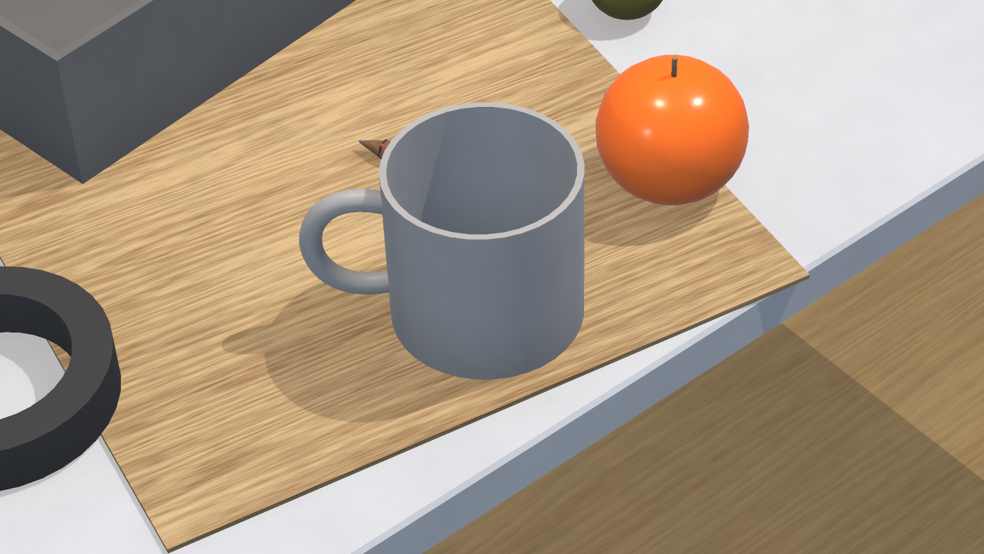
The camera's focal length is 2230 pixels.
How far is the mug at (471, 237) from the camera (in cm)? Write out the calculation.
Physical size ≈ 11.6 cm
Edge pixels: (395, 331), (562, 127)
Apparent size = √((562 − 395)² + (331 − 127)²) = 264 px
Depth = focal length × physical size ÷ apparent size = 2230 × 11.6 ÷ 264 = 98.0 cm
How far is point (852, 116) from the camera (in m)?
1.085
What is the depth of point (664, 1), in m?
1.153
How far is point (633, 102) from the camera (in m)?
1.001
